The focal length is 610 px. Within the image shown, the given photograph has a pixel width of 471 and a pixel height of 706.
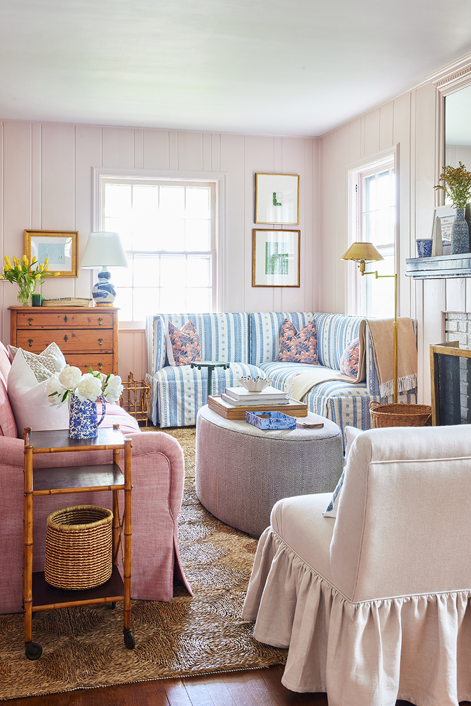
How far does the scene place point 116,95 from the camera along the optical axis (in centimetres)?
505

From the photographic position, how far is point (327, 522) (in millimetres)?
1819

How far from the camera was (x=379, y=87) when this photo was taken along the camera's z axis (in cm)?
481

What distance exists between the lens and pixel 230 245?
21.1ft

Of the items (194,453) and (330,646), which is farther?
(194,453)

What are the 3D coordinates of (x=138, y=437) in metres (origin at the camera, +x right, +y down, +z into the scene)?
(-0.36, 0.31, 2.29)

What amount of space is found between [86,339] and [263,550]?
382 centimetres

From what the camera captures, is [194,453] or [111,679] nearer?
[111,679]

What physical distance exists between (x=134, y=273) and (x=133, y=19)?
2.99 metres

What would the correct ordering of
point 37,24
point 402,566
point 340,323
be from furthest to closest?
point 340,323
point 37,24
point 402,566

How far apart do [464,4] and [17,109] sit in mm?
3825

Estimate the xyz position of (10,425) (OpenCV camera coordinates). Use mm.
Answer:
(-828, 267, 2260)

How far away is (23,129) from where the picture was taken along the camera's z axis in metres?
5.85

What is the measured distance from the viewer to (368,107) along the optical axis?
5.39m

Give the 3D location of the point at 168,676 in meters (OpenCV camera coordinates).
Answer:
(-0.20, 0.97, 1.84)

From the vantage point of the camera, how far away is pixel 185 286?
21.2 ft

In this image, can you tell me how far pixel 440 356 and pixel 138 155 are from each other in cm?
397

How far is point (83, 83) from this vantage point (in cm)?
477

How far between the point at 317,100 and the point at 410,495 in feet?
14.6

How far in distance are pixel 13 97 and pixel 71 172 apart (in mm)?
959

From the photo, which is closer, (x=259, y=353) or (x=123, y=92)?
(x=123, y=92)

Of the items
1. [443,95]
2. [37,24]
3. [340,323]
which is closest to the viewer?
[37,24]

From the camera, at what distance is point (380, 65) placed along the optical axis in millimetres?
4328
